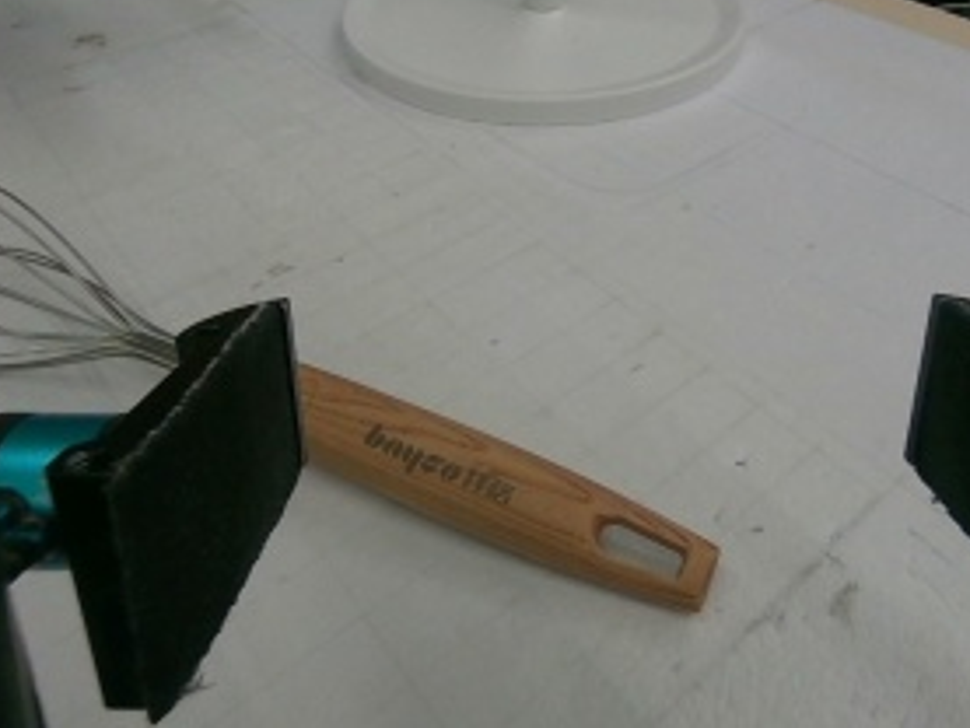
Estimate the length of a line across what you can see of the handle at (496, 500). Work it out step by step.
Actual size ≈ 2.2 cm
Edge pixels: (481, 537), (517, 450)
Size in pixels = √((517 - 481)² + (537 - 450)²) = 94 px
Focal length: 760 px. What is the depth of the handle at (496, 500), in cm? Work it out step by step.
Depth = focal length × actual size / size in pixels = 760 × 2.2 / 94 = 17.8 cm
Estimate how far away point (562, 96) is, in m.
0.330
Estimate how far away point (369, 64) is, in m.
0.359
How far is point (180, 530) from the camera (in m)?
0.070
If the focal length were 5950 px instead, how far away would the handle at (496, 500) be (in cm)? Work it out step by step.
Depth = focal length × actual size / size in pixels = 5950 × 2.2 / 94 = 139.3 cm
